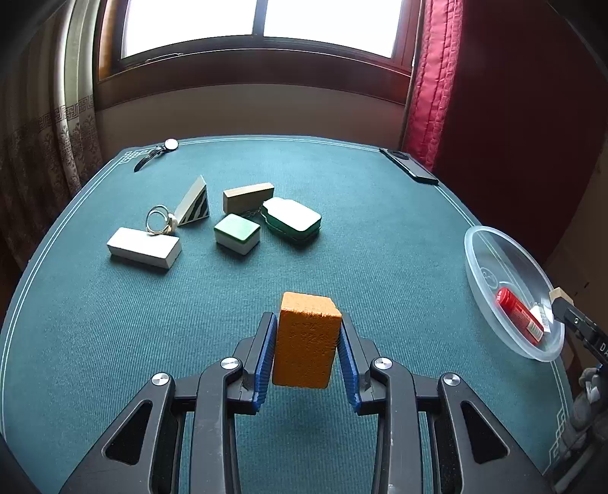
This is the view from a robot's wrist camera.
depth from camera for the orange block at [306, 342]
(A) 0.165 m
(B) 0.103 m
(B) 0.103 m
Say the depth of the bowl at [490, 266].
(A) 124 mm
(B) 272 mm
(B) 272 mm
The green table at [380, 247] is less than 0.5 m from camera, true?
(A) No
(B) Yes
(B) Yes
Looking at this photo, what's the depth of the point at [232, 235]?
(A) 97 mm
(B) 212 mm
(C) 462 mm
(B) 212 mm
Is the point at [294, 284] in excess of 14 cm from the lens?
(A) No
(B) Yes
(B) Yes
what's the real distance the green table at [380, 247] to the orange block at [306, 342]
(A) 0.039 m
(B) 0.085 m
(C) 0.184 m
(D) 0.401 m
(C) 0.184 m
